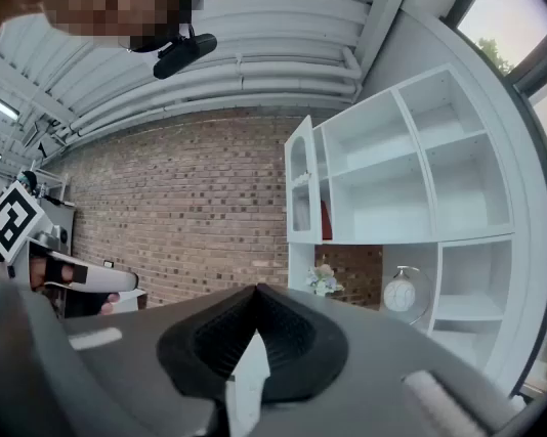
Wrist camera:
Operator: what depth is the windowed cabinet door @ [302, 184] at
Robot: 82.6 cm.
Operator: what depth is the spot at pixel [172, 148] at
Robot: 122.5 cm.
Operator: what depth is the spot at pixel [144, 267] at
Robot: 108.8 cm.
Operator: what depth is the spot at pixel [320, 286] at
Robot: 85.5 cm.
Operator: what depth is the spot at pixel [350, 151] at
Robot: 86.9 cm.
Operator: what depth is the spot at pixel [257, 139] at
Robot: 124.7 cm.
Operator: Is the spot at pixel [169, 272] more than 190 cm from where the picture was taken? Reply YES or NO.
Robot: NO.
